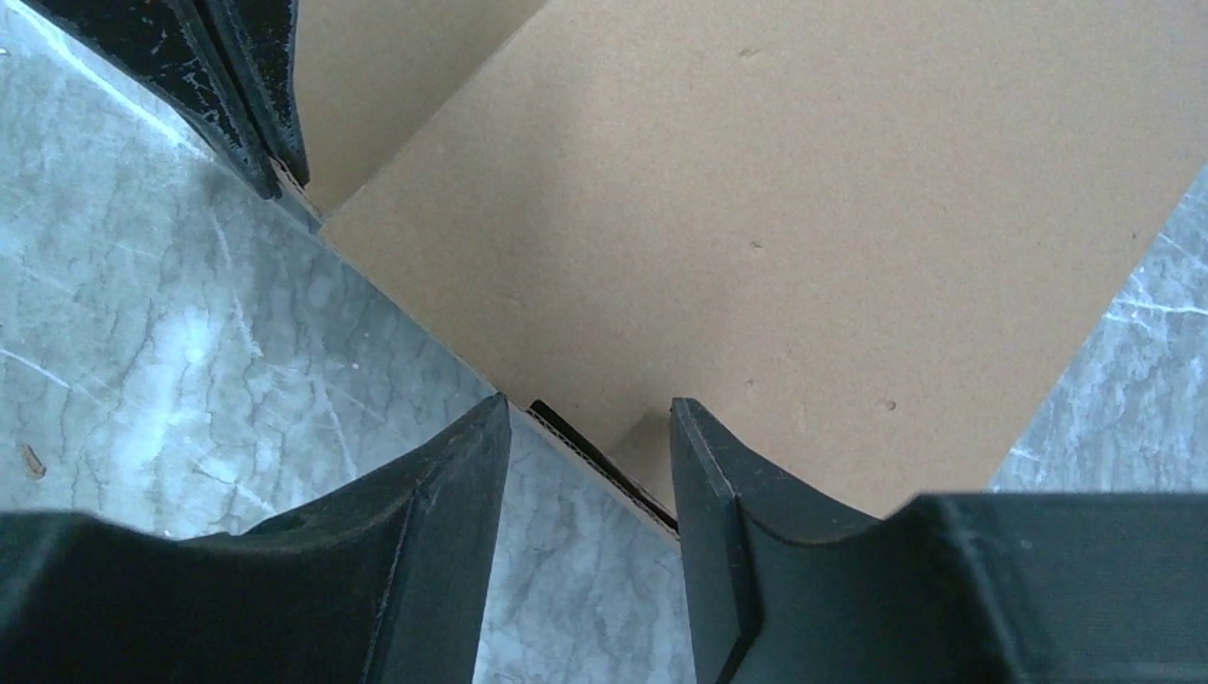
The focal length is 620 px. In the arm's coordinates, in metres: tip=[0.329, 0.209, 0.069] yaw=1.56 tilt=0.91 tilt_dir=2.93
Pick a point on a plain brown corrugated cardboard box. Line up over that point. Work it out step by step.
Plain brown corrugated cardboard box: pixel (794, 210)
Going straight down, the gripper lands at: (591, 416)
Offset right in the image: about 0.052 m
Offset up in the image: about 0.052 m
Image right, in the arm's axes = (cos(yaw), sin(yaw)) = (cos(1.56), sin(1.56)) = (0.011, 1.000)
Image up, in the arm's axes = (-sin(yaw), cos(yaw)) = (-1.000, 0.011)
Move = offset right * image right + offset up * image up = 0.052 * (0.011, 1.000) + 0.052 * (-1.000, 0.011) = (-0.051, 0.053) m
Target = tip + move = (0.329, 0.209) + (-0.051, 0.053) = (0.278, 0.262) m
Length of the move = sqrt((-0.051)^2 + 0.053^2) = 0.074 m
Lined up to begin with (within 0.02 m)? 0.074 >= 0.02, so no
